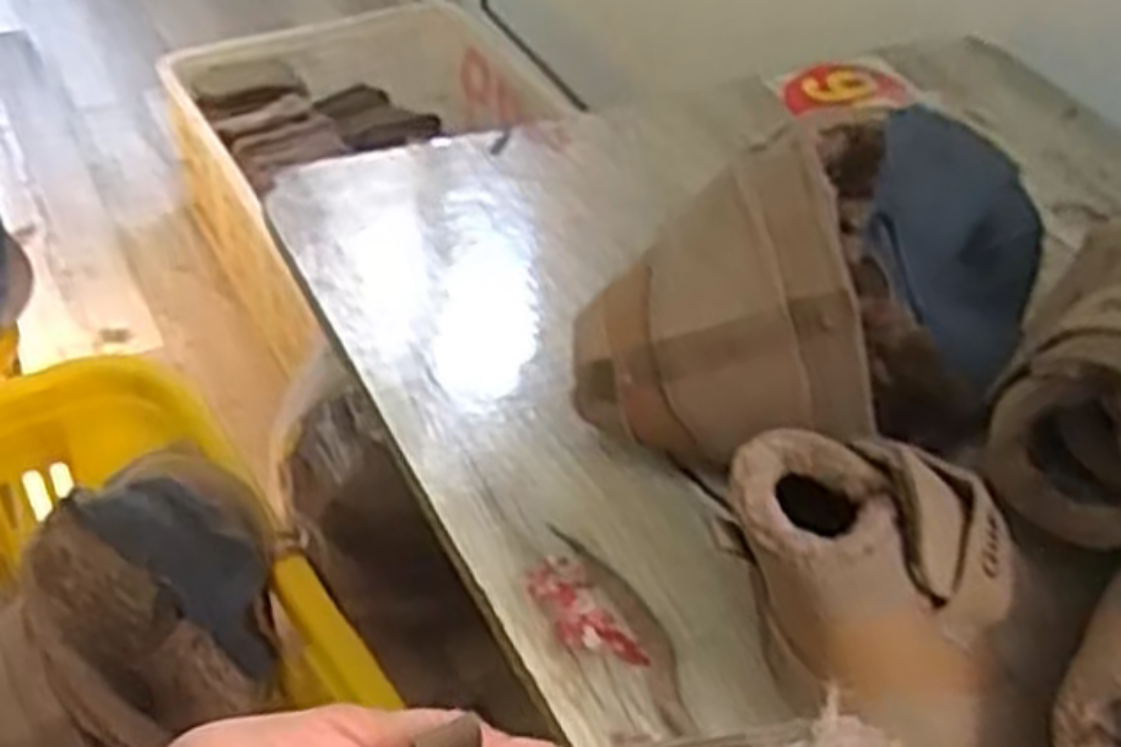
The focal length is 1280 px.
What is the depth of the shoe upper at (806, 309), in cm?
65.4
